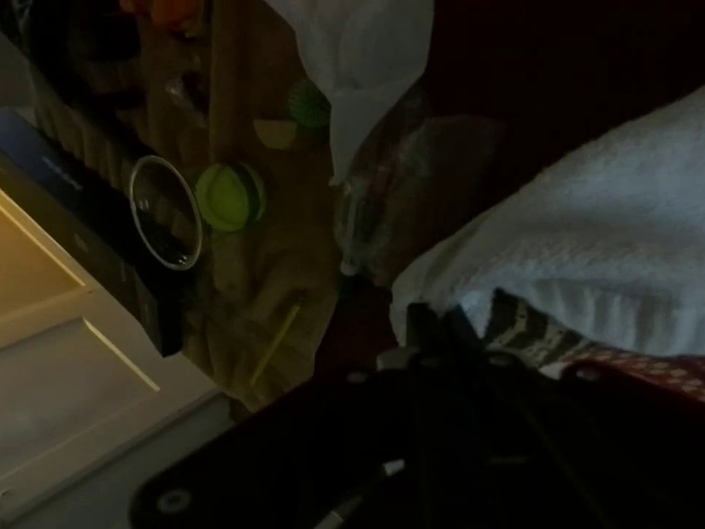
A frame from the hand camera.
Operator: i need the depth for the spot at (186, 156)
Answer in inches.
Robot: 22.3
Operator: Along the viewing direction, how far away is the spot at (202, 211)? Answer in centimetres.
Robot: 47.3
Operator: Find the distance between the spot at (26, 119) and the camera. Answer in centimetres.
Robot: 78.4
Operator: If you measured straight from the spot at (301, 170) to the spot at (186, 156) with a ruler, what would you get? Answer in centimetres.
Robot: 16.7
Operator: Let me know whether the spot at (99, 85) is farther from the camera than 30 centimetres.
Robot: Yes
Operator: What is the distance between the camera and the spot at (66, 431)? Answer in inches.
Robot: 70.5
